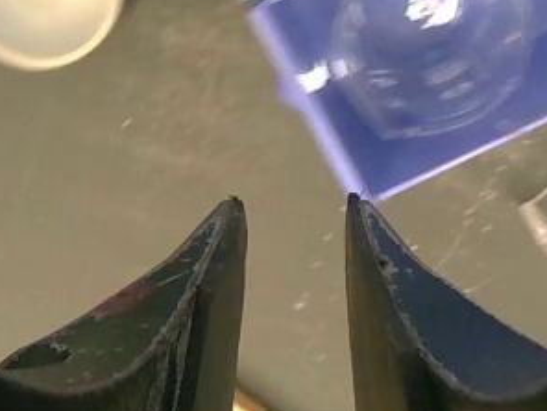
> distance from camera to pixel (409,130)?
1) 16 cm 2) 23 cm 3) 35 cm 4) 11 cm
2
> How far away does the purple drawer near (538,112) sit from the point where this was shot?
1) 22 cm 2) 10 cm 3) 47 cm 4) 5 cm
1
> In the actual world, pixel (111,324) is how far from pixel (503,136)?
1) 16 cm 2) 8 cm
1
